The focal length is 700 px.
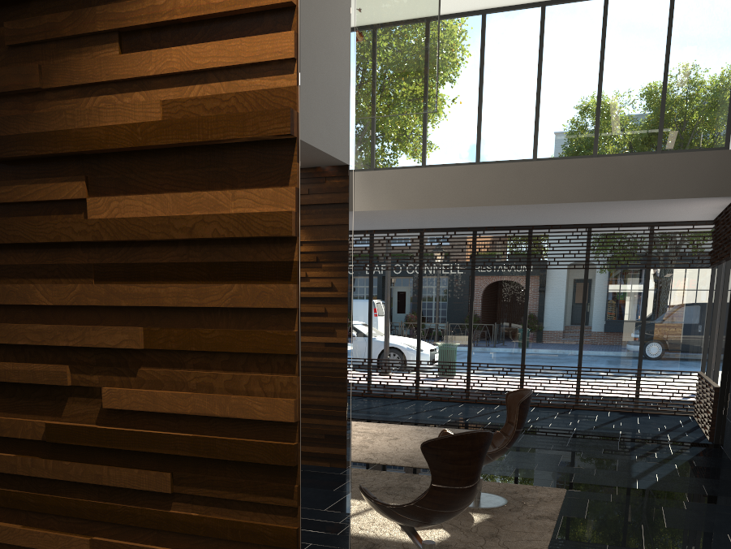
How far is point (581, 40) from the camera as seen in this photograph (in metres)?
11.2

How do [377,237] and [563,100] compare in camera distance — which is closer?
[563,100]

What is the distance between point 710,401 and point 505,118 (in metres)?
5.31

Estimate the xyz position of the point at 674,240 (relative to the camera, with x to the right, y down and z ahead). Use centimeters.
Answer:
(445, -45, 1054)

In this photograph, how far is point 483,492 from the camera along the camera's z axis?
5672mm

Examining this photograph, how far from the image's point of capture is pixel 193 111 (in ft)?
5.09

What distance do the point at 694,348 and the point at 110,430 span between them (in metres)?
10.4

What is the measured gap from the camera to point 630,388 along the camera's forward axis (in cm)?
1066

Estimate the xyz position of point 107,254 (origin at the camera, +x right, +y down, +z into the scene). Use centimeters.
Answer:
(-58, -4, 162)

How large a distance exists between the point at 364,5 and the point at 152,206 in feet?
4.92

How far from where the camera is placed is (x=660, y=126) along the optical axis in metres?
10.8

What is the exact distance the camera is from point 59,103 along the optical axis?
1673mm

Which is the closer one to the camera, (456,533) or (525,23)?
(456,533)

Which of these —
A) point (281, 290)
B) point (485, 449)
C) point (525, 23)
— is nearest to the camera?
point (281, 290)

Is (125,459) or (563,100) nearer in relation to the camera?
(125,459)

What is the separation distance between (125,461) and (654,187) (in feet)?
26.6

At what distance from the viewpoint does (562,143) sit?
1124cm

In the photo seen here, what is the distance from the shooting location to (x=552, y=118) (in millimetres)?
11315

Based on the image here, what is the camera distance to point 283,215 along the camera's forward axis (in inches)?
57.0

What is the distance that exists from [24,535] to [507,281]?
402 inches

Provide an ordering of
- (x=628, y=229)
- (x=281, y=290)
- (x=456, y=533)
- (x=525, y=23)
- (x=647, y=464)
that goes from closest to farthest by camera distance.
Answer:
(x=281, y=290) → (x=456, y=533) → (x=647, y=464) → (x=628, y=229) → (x=525, y=23)

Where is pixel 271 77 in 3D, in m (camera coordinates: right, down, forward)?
(-0.18, -0.37, 1.49)

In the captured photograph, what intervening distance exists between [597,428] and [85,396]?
28.0ft
